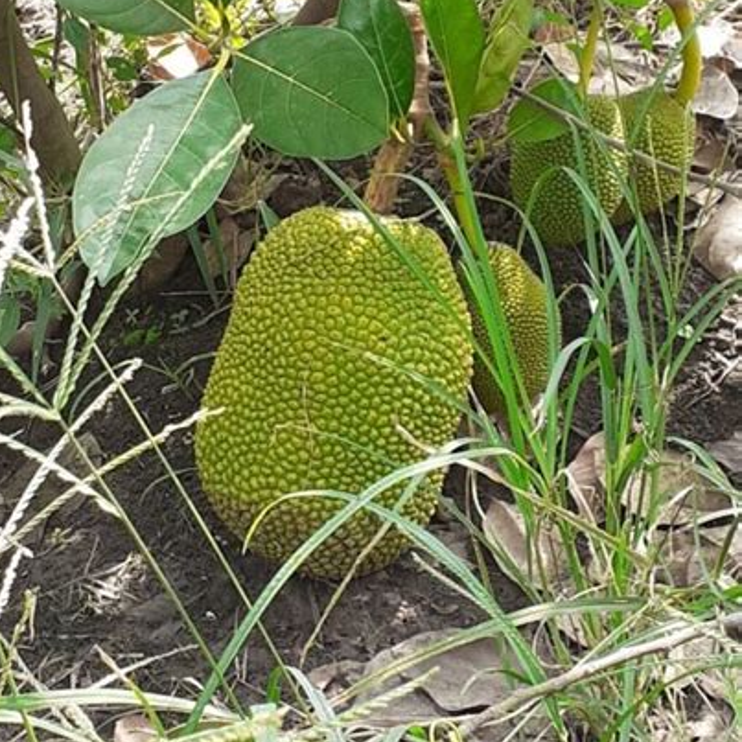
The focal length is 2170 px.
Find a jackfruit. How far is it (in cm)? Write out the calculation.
Pixel: (336, 383)
Edges: (280, 560), (380, 221)
Apparent size = √((380 − 280)² + (560 − 221)²) = 353 px
True size ≈ 32.1 cm
Distance from the camera = focal length × true size / apparent size = 2170 × 32.1 / 353 = 197.3 cm
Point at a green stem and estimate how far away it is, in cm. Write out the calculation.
Pixel: (453, 175)
Edges: (433, 115), (475, 245)
Apparent size = √((475 − 433)² + (245 − 115)²) = 137 px
True size ≈ 13.1 cm
Distance from the camera = focal length × true size / apparent size = 2170 × 13.1 / 137 = 207.5 cm
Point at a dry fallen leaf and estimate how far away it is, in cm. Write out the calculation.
Pixel: (444, 678)
Edges: (358, 695), (518, 669)
Apparent size = √((518 − 358)² + (695 − 669)²) = 162 px
True size ≈ 13.9 cm
Distance from the camera = focal length × true size / apparent size = 2170 × 13.9 / 162 = 186.2 cm
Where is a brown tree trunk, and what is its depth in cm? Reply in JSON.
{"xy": [10, 48], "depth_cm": 213.4}
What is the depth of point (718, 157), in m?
2.56
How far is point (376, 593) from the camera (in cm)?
198.8
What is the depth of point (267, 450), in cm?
196.8
